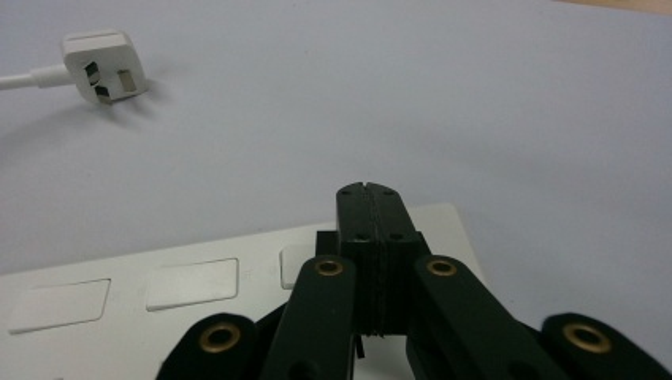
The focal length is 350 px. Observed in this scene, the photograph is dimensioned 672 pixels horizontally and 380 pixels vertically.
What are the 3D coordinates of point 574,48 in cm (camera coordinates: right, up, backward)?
(14.2, 8.5, -20.2)

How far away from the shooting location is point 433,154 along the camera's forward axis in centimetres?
16.5

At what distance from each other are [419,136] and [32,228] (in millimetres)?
188

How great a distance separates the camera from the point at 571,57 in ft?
0.647

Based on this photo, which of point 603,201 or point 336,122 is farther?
point 336,122

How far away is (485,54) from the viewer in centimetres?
20.5

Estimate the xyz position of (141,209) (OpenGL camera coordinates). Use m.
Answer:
(-0.090, -0.009, -0.160)

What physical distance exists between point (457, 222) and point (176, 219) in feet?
0.391

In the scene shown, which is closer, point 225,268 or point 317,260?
point 317,260

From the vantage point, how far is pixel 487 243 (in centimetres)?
13.6

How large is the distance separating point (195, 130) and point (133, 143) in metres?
0.034

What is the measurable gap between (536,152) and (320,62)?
0.132 meters

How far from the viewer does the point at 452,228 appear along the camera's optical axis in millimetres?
115

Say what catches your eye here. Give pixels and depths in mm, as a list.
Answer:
- plug [102, 65]: 189 mm

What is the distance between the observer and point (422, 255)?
0.078 m

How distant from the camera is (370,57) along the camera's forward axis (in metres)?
0.213

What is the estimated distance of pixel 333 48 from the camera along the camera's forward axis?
22.2 cm

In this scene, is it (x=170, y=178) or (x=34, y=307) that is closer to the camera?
(x=34, y=307)
